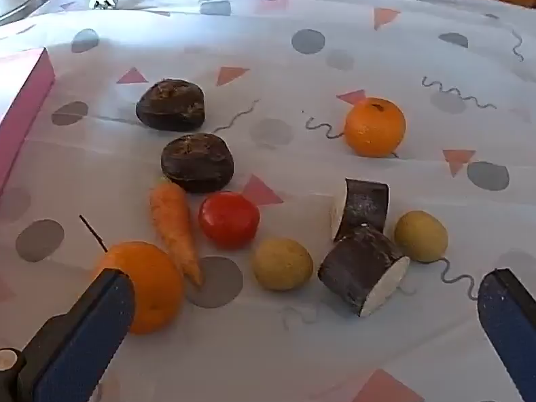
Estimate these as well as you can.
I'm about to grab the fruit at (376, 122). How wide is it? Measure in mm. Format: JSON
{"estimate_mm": 38}

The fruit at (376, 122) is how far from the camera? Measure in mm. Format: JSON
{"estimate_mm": 251}

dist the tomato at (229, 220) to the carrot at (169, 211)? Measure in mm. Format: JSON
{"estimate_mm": 32}

